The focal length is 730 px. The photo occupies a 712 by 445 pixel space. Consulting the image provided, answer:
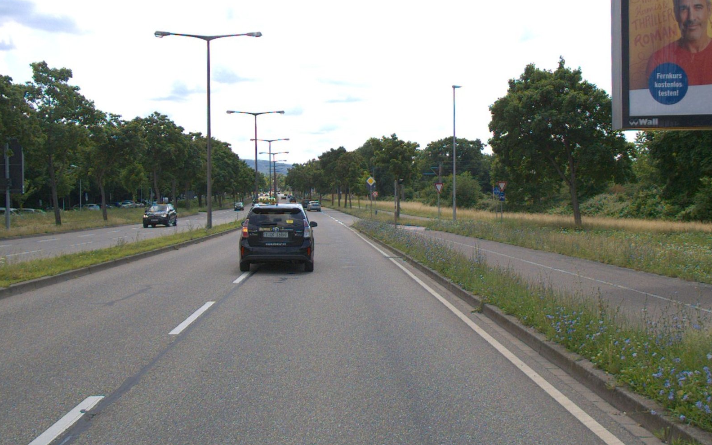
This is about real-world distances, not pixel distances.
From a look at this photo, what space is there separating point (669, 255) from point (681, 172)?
103 feet

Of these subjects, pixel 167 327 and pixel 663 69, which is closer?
pixel 167 327

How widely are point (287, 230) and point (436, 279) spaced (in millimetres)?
3356

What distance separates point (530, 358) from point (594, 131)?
156 ft

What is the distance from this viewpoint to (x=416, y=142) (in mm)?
73310

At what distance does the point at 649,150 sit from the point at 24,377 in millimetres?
44332

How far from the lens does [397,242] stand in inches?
1016

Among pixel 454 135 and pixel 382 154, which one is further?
pixel 382 154

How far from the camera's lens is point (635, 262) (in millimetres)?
15548

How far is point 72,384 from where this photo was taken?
6.23m

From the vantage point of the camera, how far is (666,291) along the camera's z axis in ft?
37.5

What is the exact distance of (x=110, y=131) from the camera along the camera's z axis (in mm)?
55392

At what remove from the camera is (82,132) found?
50.6 meters

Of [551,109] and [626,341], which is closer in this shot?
[626,341]

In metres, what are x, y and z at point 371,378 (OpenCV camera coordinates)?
(0.13, 1.34, 6.58)

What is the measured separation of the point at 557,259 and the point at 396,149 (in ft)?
172

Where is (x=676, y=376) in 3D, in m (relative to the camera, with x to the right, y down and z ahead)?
(2.31, 1.05, 5.27)

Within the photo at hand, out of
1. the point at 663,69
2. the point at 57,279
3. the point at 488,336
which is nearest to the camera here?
the point at 488,336

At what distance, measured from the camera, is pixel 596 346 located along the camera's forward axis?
7035 millimetres

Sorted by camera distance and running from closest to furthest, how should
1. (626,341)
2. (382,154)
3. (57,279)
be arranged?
(626,341) < (57,279) < (382,154)

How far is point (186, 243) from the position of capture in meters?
26.9

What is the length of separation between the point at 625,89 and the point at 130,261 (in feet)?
42.0

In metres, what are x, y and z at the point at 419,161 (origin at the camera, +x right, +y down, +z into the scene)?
(6.18, -5.67, 70.99)
